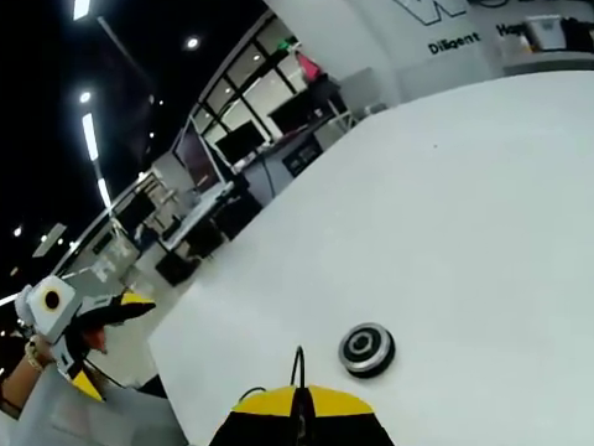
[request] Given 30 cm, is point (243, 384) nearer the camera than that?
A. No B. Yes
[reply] B
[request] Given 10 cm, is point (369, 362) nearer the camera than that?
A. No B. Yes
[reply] A
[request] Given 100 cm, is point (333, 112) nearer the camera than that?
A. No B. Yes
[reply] A
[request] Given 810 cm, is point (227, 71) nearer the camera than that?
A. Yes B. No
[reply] A
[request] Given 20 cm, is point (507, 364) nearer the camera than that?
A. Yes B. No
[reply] A
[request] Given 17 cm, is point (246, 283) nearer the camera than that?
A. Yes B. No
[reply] B
